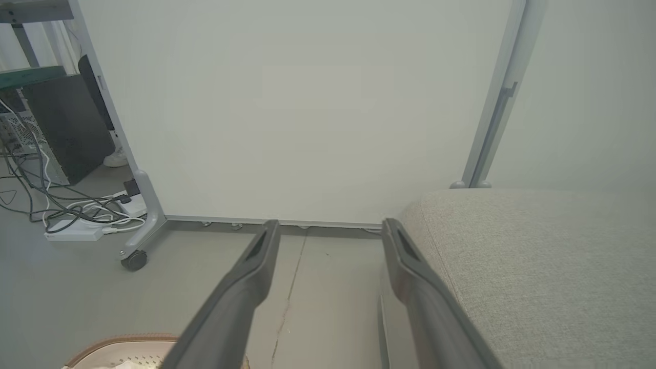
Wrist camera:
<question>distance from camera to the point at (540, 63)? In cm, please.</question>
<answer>54.3 cm.</answer>
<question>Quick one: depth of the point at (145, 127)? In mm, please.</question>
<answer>664 mm.</answer>
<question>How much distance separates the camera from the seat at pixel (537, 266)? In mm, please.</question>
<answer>255 mm.</answer>
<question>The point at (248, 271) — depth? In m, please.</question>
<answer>0.078 m.</answer>
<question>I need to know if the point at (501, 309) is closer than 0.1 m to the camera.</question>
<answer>Nope.</answer>
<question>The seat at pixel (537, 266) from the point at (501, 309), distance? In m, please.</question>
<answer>0.073 m.</answer>
